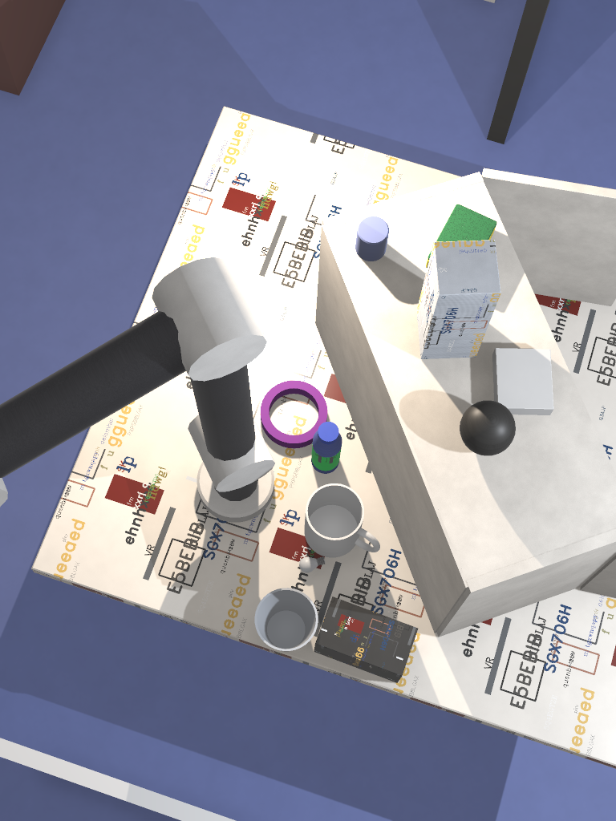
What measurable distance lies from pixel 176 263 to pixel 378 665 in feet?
2.37

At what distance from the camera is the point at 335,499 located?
5.933 ft

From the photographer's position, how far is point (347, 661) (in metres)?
1.73

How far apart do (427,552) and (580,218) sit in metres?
0.52

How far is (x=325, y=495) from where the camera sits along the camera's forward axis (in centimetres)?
178.2

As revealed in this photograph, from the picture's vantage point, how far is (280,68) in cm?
286.6

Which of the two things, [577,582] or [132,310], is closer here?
[577,582]

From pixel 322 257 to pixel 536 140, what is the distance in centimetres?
128.7

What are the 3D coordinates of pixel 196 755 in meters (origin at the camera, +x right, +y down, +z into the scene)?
(-0.212, 0.658, 2.338)

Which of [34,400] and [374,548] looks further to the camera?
[374,548]

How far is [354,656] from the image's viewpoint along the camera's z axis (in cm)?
169.2

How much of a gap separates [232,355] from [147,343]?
87 millimetres

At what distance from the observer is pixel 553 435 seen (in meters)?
1.54

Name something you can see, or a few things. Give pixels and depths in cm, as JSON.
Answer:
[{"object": "mug", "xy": [336, 521], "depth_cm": 182.7}, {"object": "box", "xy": [365, 640], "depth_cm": 169.9}]

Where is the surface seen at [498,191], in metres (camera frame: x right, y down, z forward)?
(0.263, -0.303, 1.694)

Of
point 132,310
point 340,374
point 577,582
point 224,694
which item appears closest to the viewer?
point 577,582

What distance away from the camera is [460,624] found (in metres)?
1.72

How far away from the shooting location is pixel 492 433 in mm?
1473
